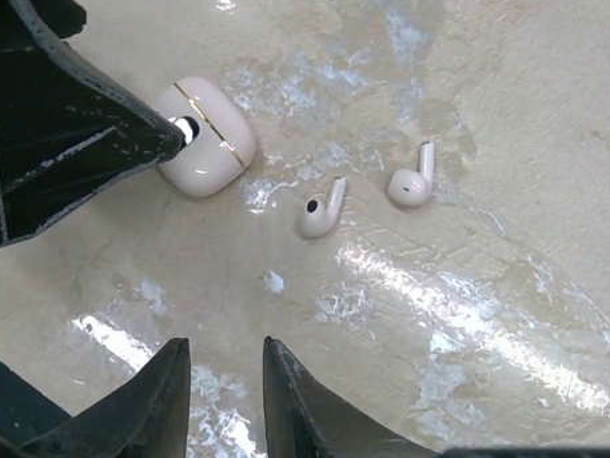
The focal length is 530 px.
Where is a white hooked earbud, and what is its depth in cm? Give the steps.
Pixel: (318, 218)
Edges: (308, 238), (338, 177)
Apparent size = sqrt((338 - 308)^2 + (238 - 177)^2) = 68 px
Real size: about 3.1 cm
Distance from the camera = focal length * real size / apparent size = 530 * 3.1 / 68 = 24.2 cm
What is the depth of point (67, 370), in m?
0.258
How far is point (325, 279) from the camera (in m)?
0.239
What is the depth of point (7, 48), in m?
0.130
